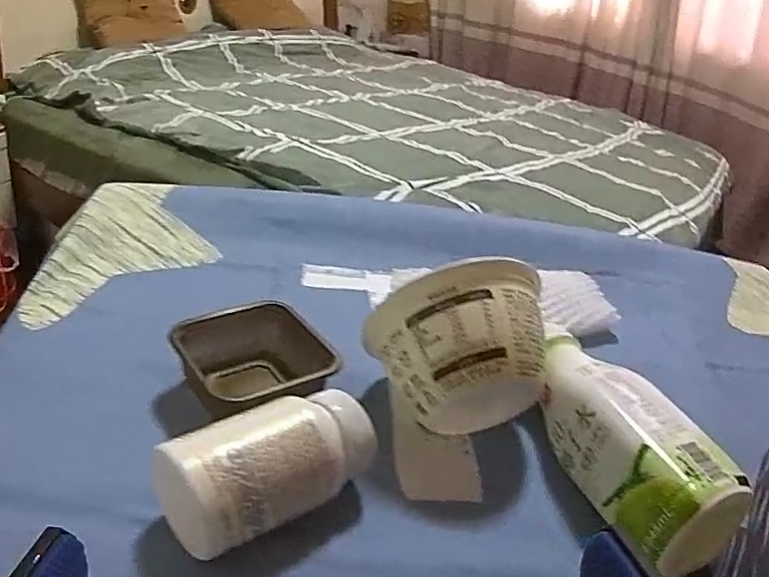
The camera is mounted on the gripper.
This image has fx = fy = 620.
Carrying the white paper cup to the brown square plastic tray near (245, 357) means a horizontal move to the left in the frame.
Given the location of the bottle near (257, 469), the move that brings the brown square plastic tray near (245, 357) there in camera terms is 1 inch right, 2 inches down and 4 inches back.
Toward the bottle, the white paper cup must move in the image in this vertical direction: down.
